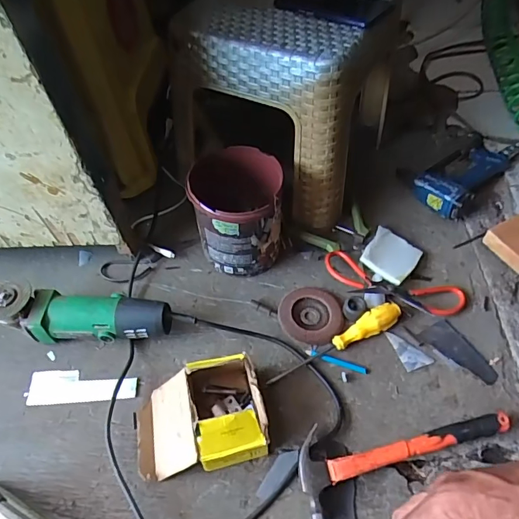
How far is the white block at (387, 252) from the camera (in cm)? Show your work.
Edges: (366, 245), (410, 274)
True span across the view ≈ 8.6 cm
Span in pixels = √((410 − 366)² + (274 − 245)²) = 53 px
Focal length ≈ 440 px
Depth = focal length × true span ÷ span in pixels = 440 × 8.6 ÷ 53 = 71.4 cm
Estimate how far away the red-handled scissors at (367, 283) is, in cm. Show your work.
Edges: (324, 263), (466, 307)
True span across the view ≈ 22.7 cm
Span in pixels = √((466 − 324)² + (307 − 263)²) = 149 px
Depth = focal length × true span ÷ span in pixels = 440 × 22.7 ÷ 149 = 67.0 cm
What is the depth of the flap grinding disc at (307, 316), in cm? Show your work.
Edges: (277, 317), (344, 317)
True span across the view ≈ 10.0 cm
Span in pixels = 344 − 277 = 67 px
Depth = focal length × true span ÷ span in pixels = 440 × 10.0 ÷ 67 = 65.7 cm
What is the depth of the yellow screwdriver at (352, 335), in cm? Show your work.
Edges: (266, 382), (401, 313)
True span across the view ≈ 21.2 cm
Span in pixels = √((401 − 266)² + (382 − 313)²) = 152 px
Depth = focal length × true span ÷ span in pixels = 440 × 21.2 ÷ 152 = 61.4 cm
